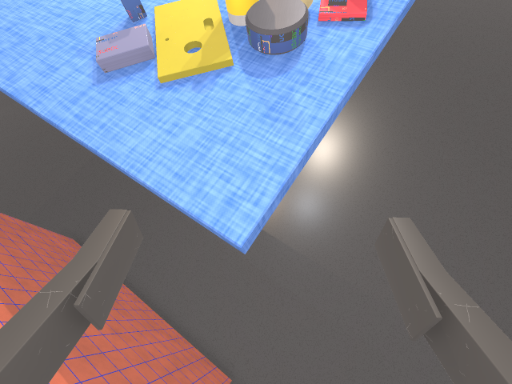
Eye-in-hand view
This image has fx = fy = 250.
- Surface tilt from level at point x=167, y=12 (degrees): 0°
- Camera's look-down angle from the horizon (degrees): 63°
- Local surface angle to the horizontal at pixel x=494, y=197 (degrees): 0°
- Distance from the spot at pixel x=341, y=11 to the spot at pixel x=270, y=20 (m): 0.11m
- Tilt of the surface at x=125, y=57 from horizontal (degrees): 89°
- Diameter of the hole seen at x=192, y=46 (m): 0.03m
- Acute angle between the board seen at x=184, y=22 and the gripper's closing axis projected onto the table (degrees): 76°
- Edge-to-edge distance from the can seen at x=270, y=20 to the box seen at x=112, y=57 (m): 0.14m
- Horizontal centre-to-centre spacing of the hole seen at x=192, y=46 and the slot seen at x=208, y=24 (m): 0.05m
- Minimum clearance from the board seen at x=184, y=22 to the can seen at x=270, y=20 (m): 0.03m
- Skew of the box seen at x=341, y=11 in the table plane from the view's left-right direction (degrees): 11°
